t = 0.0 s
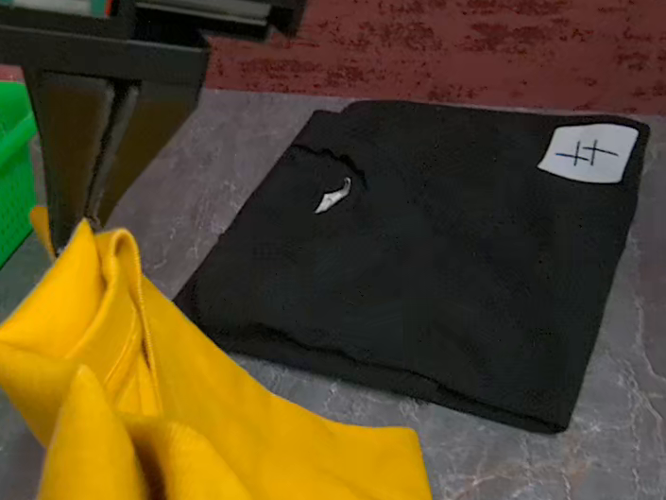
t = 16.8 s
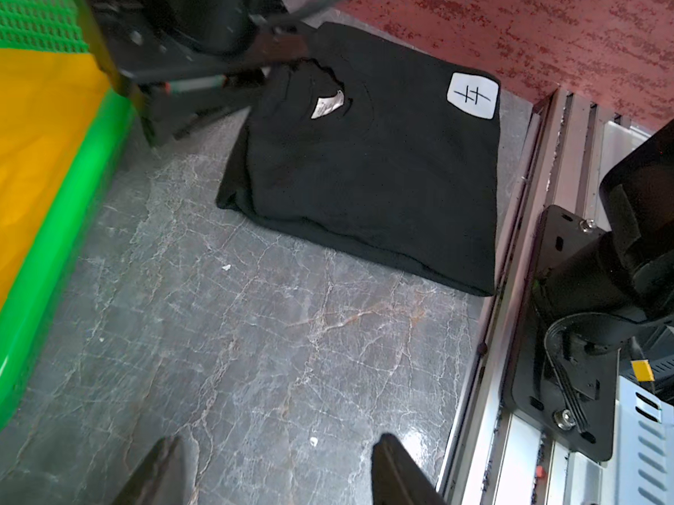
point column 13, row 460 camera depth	19.0 centimetres
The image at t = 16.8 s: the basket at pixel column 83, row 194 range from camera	17.6 centimetres
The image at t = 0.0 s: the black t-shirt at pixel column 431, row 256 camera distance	44.4 centimetres
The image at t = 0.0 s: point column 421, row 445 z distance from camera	34.8 centimetres
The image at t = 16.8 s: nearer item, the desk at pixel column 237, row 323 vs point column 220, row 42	point column 220, row 42
